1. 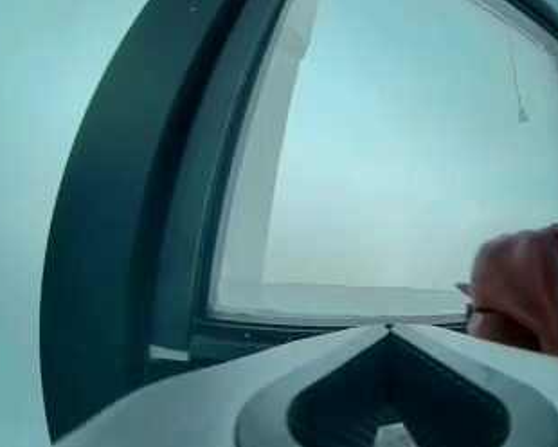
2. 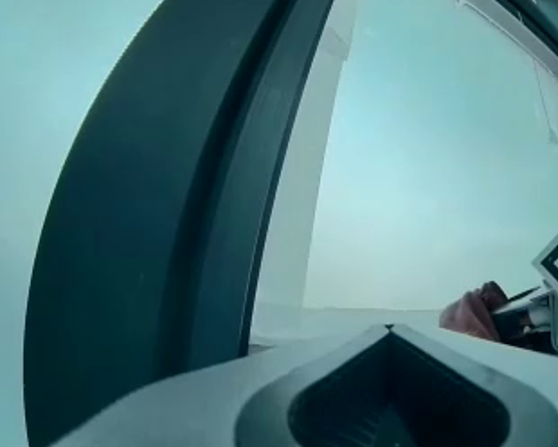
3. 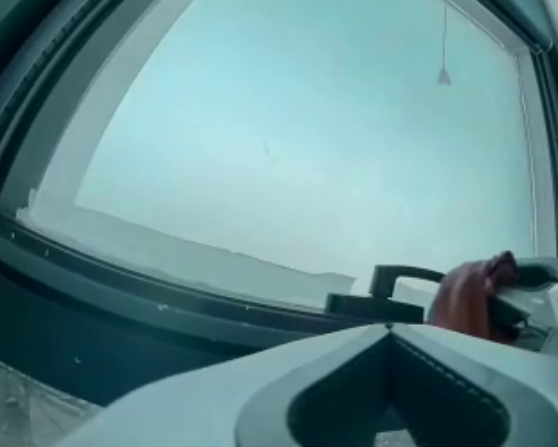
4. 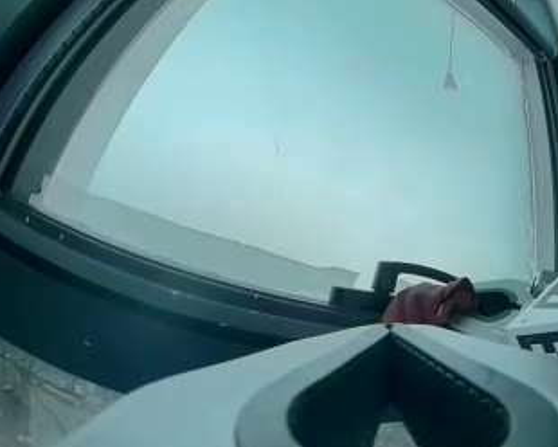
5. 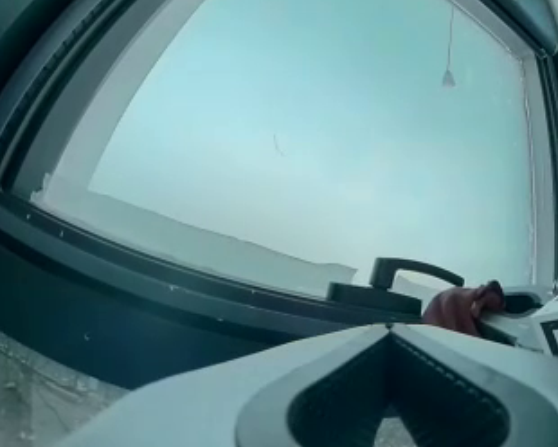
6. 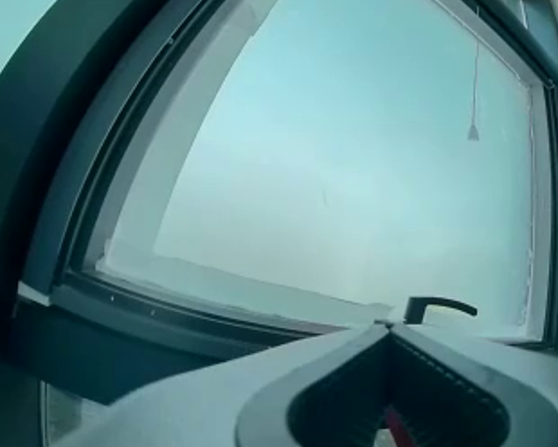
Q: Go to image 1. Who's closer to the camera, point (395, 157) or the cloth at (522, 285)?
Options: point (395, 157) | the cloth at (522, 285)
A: the cloth at (522, 285)
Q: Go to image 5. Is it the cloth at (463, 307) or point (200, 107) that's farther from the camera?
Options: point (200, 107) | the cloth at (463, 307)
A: point (200, 107)
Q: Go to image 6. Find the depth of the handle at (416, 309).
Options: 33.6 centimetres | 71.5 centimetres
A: 33.6 centimetres
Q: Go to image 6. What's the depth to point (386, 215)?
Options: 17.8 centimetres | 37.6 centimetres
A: 37.6 centimetres
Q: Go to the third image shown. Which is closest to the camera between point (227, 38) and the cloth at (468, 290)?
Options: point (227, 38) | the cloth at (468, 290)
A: the cloth at (468, 290)
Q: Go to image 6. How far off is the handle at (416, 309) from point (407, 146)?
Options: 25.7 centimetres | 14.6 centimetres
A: 25.7 centimetres
